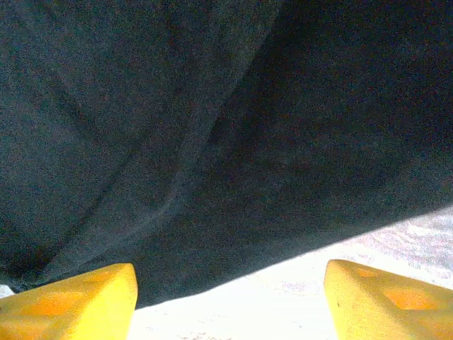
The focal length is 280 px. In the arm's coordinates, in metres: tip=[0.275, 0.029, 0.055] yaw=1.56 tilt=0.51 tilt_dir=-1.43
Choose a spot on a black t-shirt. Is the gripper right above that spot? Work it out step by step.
Black t-shirt: pixel (203, 142)
Where the gripper would land: (275, 206)
Offset right in the image ≈ -0.036 m
Offset up in the image ≈ 0.026 m
Image right, in the arm's axes = (cos(yaw), sin(yaw)) = (cos(1.56), sin(1.56)) = (0.011, 1.000)
Image up, in the arm's axes = (-sin(yaw), cos(yaw)) = (-1.000, 0.011)
Move = offset right * image right + offset up * image up = -0.036 * (0.011, 1.000) + 0.026 * (-1.000, 0.011) = (-0.026, -0.036) m
Goal = tip + move = (0.275, 0.029) + (-0.026, -0.036) = (0.249, -0.007) m
Distance to move = sqrt((-0.026)^2 + (-0.036)^2) = 0.044 m
Lined up (within 0.02 m)? 0.044 >= 0.02, so no
